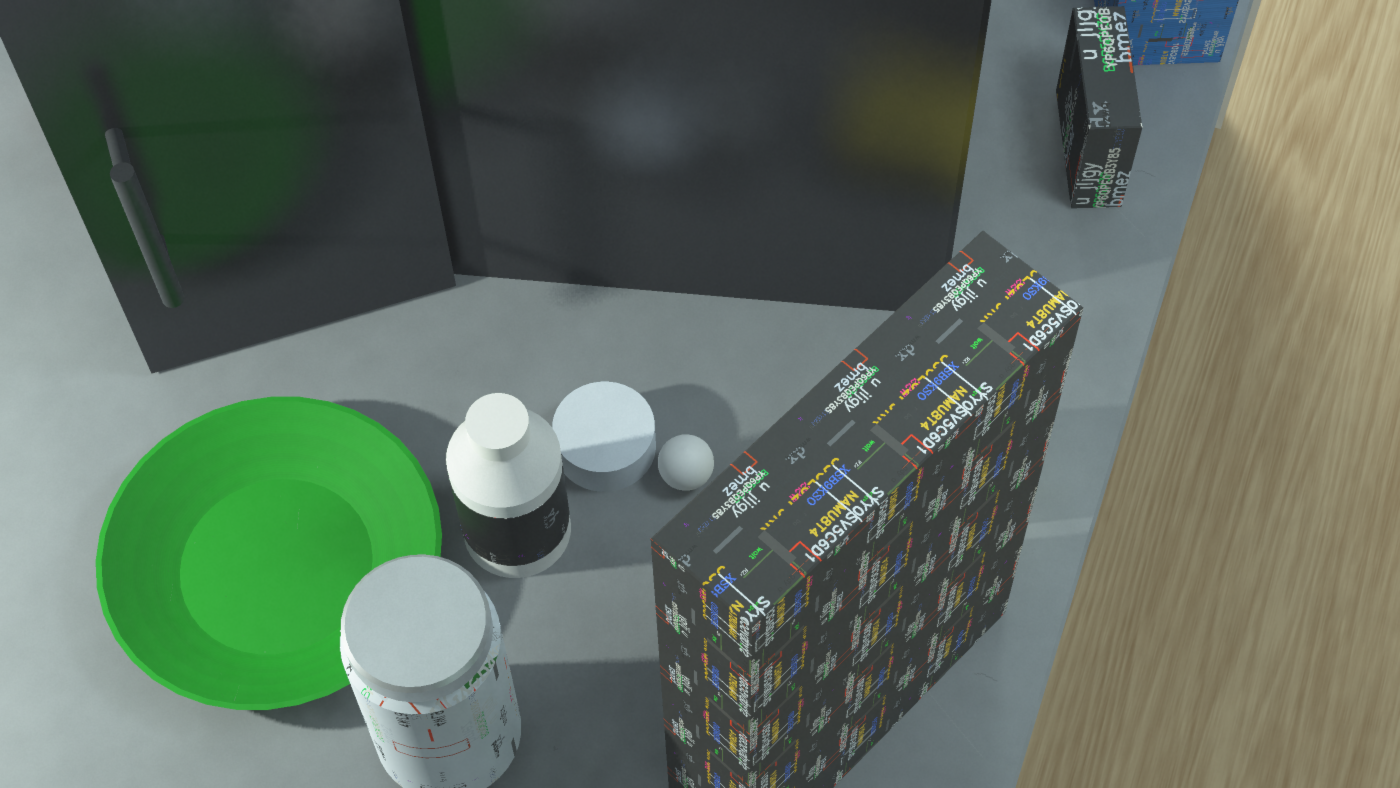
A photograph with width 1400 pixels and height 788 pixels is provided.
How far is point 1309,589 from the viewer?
2.004 m

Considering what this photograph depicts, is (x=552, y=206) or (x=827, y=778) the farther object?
(x=552, y=206)

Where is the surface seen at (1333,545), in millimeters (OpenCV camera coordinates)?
(554, 132, 2024)

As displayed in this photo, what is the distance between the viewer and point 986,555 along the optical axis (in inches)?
41.56

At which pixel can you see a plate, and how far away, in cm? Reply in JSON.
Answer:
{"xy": [257, 547], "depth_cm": 118.9}

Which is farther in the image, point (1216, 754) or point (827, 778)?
point (1216, 754)

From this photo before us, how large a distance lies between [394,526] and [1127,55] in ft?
1.519

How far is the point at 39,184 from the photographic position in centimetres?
130.4

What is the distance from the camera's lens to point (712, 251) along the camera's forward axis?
4.014ft

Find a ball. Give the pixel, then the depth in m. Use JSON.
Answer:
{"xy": [685, 462], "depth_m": 1.183}

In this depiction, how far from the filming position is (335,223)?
117.9 centimetres

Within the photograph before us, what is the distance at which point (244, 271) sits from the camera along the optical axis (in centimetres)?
118.8

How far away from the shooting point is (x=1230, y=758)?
1931mm

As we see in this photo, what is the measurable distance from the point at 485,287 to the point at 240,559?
0.665 feet

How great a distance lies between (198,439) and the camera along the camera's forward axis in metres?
1.201

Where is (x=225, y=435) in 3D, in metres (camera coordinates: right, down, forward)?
(-0.247, 0.022, 1.205)

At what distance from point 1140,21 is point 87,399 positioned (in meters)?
0.615

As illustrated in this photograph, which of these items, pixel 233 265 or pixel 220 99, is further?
pixel 233 265

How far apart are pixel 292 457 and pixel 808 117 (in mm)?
328
